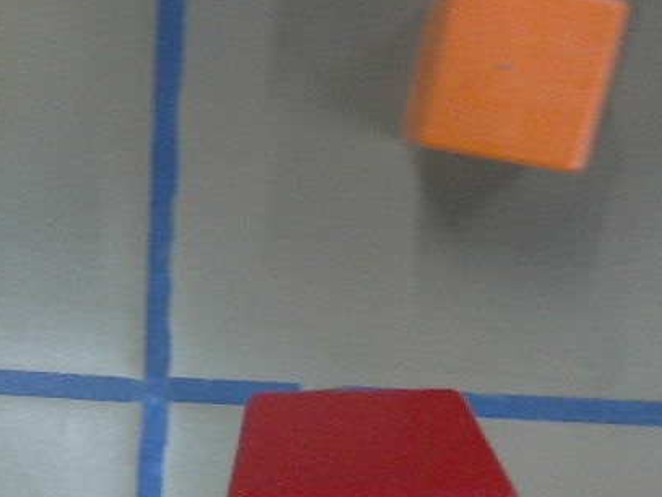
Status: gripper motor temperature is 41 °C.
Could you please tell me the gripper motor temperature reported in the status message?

The reported gripper motor temperature is 41 °C.

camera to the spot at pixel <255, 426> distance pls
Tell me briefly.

6.0 inches or so.

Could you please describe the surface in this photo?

It is a smooth, plain greyish surface marked with blue tape.

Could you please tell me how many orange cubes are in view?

Just one.

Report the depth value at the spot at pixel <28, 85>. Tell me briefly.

I'd say 10.4 inches.

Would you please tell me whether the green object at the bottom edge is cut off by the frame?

The object at the bottom edge is cut off by the frame, but it is red rather than green.

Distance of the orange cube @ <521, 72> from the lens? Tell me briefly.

About 8.6 inches.

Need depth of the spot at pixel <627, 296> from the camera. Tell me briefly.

It's about 11.0 inches away.

